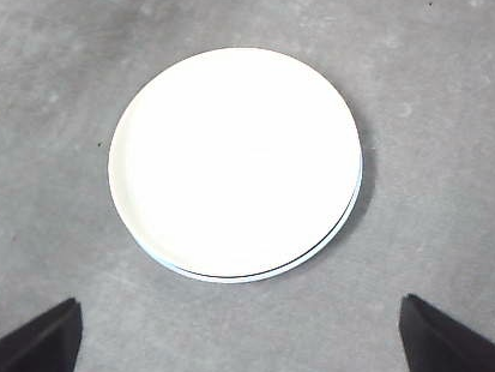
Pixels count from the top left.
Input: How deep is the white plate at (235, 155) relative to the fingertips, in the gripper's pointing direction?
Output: 33.7 cm
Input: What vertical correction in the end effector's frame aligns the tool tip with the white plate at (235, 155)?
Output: 7.3 cm down
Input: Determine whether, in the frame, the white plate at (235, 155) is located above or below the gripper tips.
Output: above
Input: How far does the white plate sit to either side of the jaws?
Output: 0.5 cm left
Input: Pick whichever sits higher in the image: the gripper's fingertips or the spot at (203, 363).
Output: the gripper's fingertips
